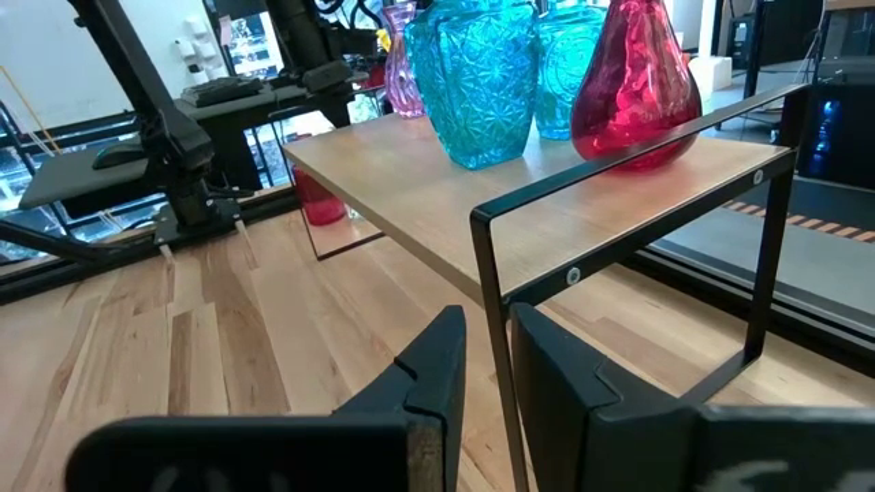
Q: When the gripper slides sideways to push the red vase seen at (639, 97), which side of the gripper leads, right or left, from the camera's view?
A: right
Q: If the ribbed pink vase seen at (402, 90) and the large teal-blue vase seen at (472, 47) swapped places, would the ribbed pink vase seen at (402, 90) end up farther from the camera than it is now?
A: no
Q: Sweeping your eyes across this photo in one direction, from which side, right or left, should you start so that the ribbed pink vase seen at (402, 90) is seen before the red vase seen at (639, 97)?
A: left
